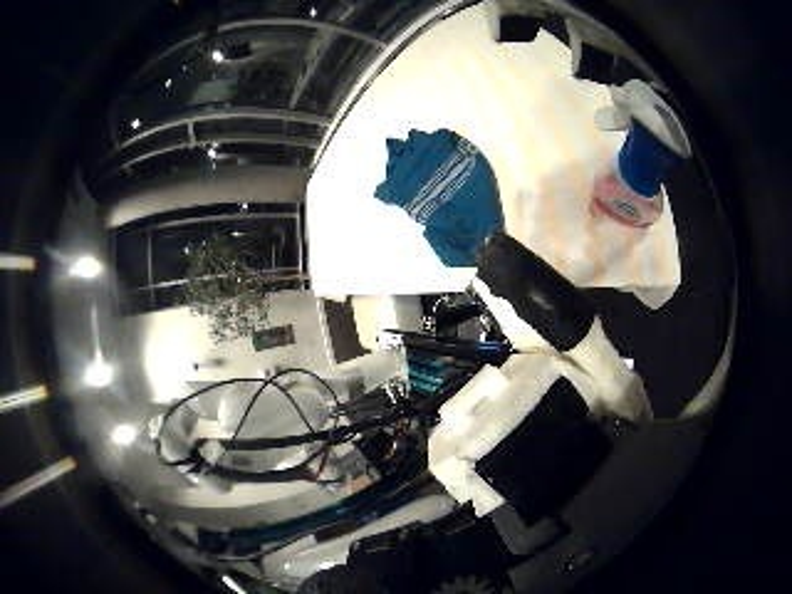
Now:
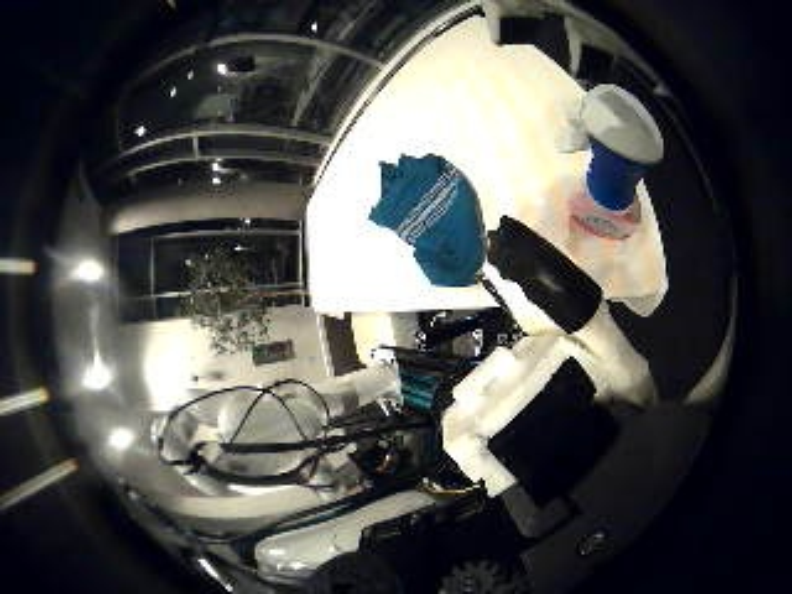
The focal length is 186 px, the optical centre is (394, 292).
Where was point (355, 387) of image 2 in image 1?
[361, 372]
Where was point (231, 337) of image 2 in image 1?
[230, 324]
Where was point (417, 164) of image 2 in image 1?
[428, 140]
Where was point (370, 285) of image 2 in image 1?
[374, 267]
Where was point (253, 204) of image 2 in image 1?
[251, 188]
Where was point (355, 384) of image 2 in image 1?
[360, 370]
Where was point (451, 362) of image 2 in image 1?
[460, 348]
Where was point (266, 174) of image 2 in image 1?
[264, 157]
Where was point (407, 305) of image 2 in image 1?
[410, 287]
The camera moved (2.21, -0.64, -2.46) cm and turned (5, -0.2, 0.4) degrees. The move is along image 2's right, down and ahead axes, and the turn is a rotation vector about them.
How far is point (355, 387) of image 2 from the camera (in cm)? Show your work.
In image 1: (361, 372)
Lens distortion: small
With the camera's turn undone = (361, 372) rotated by (-5, 0.2, -0.4) degrees = (361, 392)
Shift in x = 361 − 355 = 6 px, too small to triangulate
Depth by eye ≈ 44.1 cm
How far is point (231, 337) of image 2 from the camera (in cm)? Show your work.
In image 1: (230, 324)
Lens distortion: too large to triangulate
Depth by eye ≈ 169.9 cm
